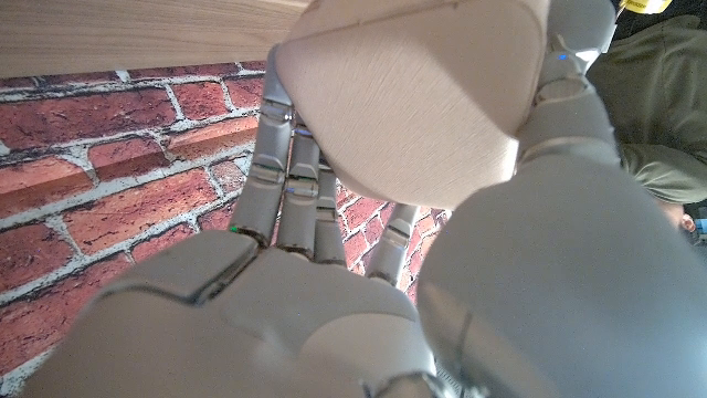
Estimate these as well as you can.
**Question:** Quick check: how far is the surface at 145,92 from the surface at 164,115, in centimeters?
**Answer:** 3.7

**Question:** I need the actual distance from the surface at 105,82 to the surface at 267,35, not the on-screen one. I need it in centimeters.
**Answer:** 26.4

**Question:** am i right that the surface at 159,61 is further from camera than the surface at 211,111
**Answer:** no

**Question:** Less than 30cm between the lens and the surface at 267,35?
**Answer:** no

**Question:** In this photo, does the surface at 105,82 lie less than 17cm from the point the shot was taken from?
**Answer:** no

